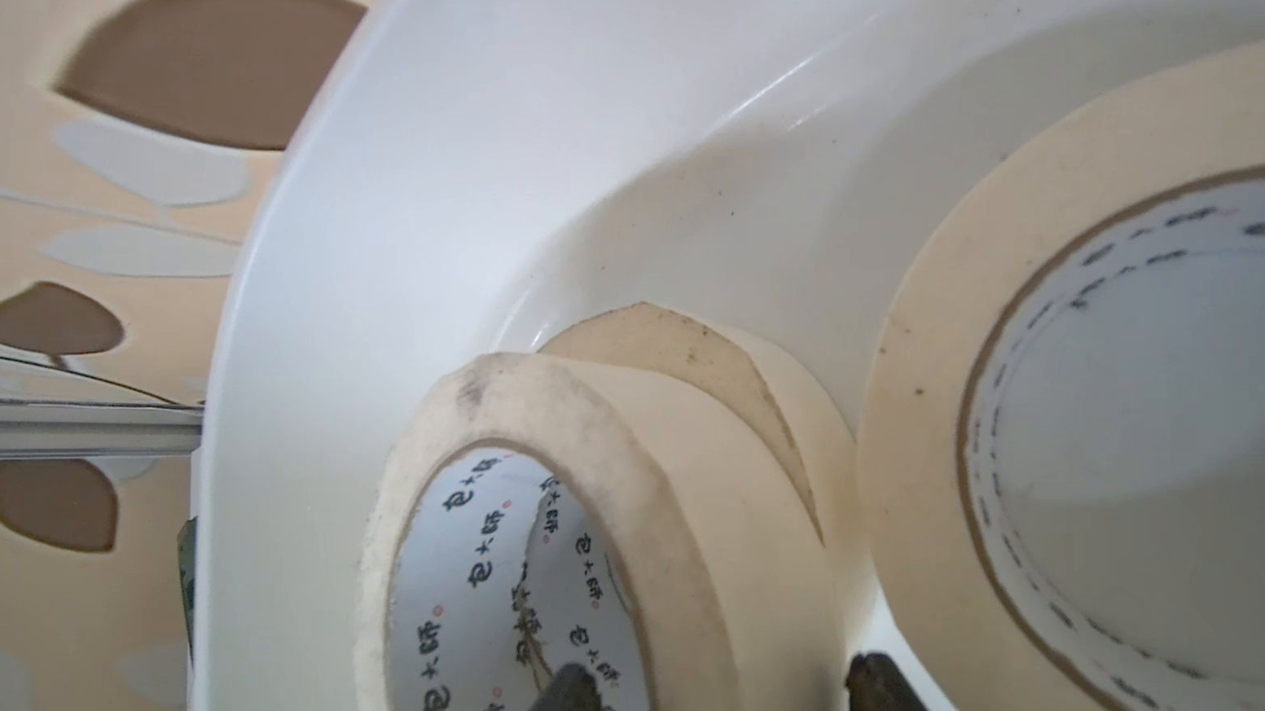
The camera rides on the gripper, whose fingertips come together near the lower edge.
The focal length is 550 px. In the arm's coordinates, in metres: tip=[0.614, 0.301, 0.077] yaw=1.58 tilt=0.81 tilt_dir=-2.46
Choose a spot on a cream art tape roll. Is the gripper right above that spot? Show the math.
Cream art tape roll: at (687, 569)
Going straight down, the gripper lands at: (712, 698)
Error right in the image ≈ 0.007 m (measured in the arm's xy plane; from this camera angle, the point appears left of the landing spot)
Error up in the image ≈ 0.023 m
Image right, in the arm's axes = (cos(yaw), sin(yaw)) = (cos(1.58), sin(1.58)) = (-0.009, 1.000)
Image up, in the arm's axes = (-sin(yaw), cos(yaw)) = (-1.000, -0.009)
Move = error right × image right + error up × image up = 0.007 × (-0.009, 1.000) + 0.023 × (-1.000, -0.009) = (-0.023, 0.007) m
Target = tip + move = (0.614, 0.301) + (-0.023, 0.007) = (0.591, 0.308) m
Distance to move = √((-0.023)² + 0.007²) = 0.024 m
Lined up (within 0.02 m)? 0.024 ≥ 0.02, so no
